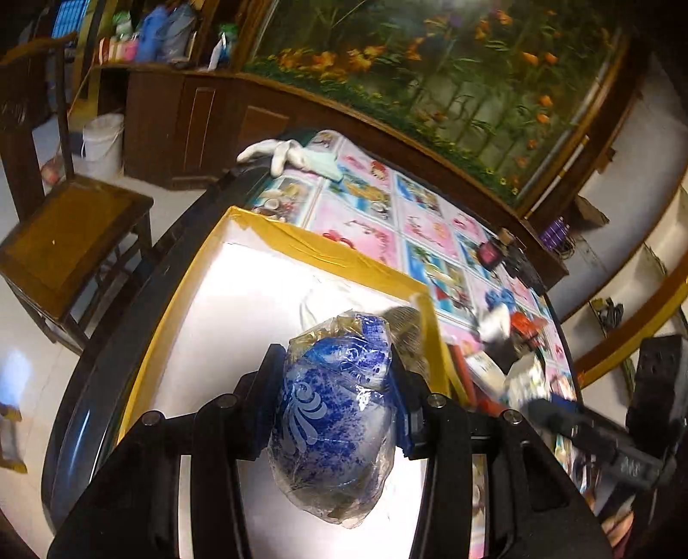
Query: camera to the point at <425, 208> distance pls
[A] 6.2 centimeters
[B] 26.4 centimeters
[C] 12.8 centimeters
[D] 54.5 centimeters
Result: D
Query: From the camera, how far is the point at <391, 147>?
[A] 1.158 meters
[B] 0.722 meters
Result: A
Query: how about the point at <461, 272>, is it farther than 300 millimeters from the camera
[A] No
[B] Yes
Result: B
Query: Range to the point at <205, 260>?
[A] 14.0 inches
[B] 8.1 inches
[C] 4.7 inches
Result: B
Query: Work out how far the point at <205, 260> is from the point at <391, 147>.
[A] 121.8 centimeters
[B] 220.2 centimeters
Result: A
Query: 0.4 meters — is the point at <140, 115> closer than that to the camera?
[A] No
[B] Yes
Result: A
